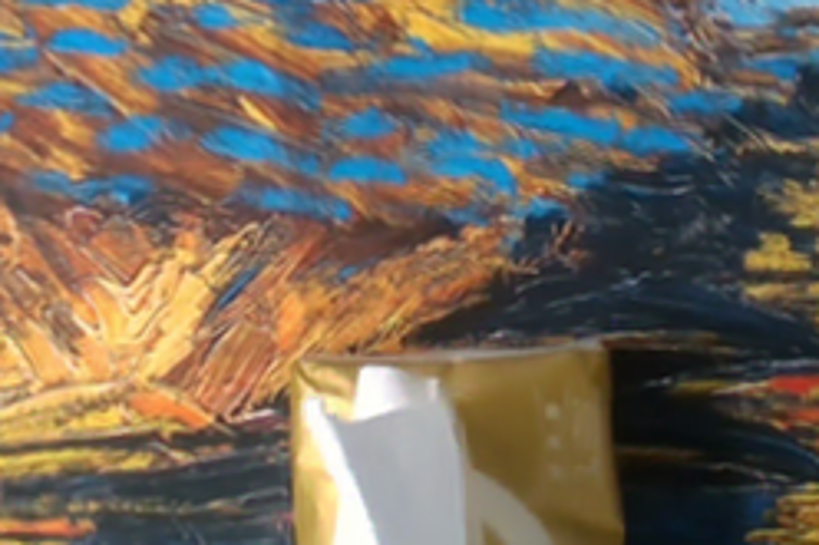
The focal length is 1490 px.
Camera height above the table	45.9 centimetres.
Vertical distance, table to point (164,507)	0.0 centimetres.
